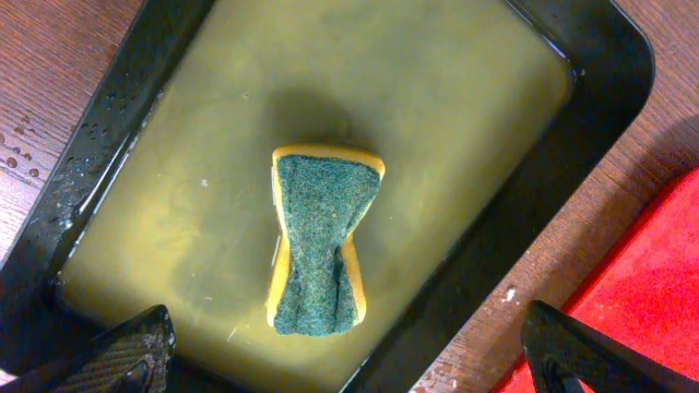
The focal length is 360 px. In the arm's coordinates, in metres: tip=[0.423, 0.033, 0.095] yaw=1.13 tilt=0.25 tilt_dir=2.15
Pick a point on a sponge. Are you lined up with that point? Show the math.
Sponge: at (326, 176)
Where the gripper would land: (327, 229)
Error right in the image ~ -0.001 m
Error up in the image ~ 0.026 m
Image right, in the arm's axes = (cos(yaw), sin(yaw)) = (cos(1.13), sin(1.13)) = (0.427, 0.904)
Image up, in the arm's axes = (-sin(yaw), cos(yaw)) = (-0.904, 0.427)
Move = error right * image right + error up * image up = -0.001 * (0.427, 0.904) + 0.026 * (-0.904, 0.427) = (-0.024, 0.010) m
New position = tip + move = (0.423, 0.033) + (-0.024, 0.010) = (0.399, 0.043) m
Length of the move = sqrt((-0.024)**2 + 0.010**2) = 0.026 m
Lined up (within 0.02 m)? 0.026 >= 0.02, so no
